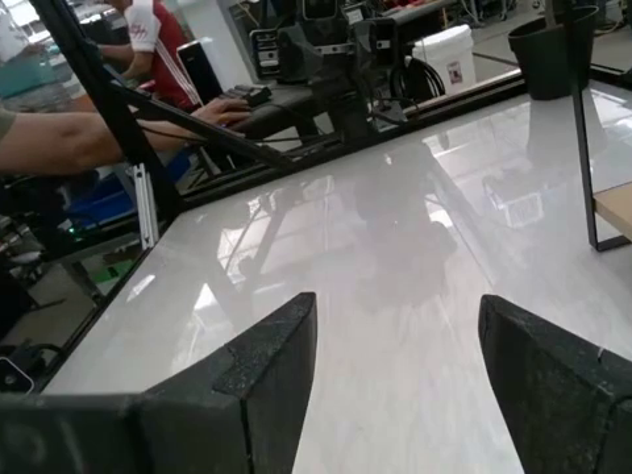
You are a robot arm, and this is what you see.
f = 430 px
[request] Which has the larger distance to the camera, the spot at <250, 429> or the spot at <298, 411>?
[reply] the spot at <298, 411>
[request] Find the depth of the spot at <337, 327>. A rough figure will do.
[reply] 369 millimeters
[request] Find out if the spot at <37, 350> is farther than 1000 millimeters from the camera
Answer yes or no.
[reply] no
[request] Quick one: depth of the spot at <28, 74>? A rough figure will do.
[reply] 2327 millimeters
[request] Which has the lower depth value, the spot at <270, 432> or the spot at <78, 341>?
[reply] the spot at <270, 432>
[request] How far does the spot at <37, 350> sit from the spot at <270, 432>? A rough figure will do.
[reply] 539 millimeters
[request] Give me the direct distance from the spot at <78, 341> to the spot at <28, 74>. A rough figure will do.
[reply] 2362 millimeters
